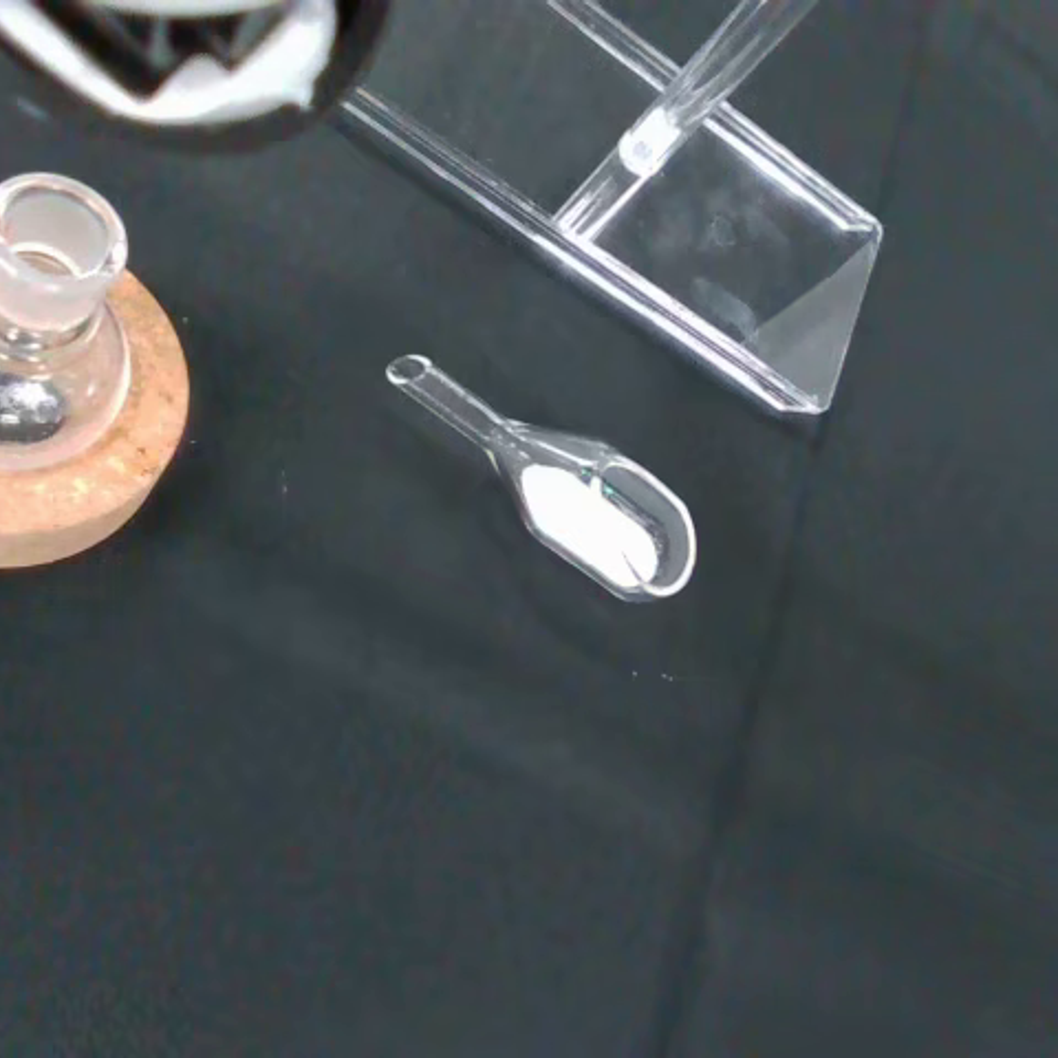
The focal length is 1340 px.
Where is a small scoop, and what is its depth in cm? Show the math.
Location: (596, 508)
Edge pixels: (393, 364), (690, 575)
Span in pixels = sqrt((690 - 393)^2 + (575 - 364)^2) = 364 px
True span ≈ 10.8 cm
Distance from the camera = focal length * true span / span in pixels = 1340 * 10.8 / 364 = 39.8 cm
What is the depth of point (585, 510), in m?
0.403
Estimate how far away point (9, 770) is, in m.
0.311
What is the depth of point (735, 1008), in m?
0.388
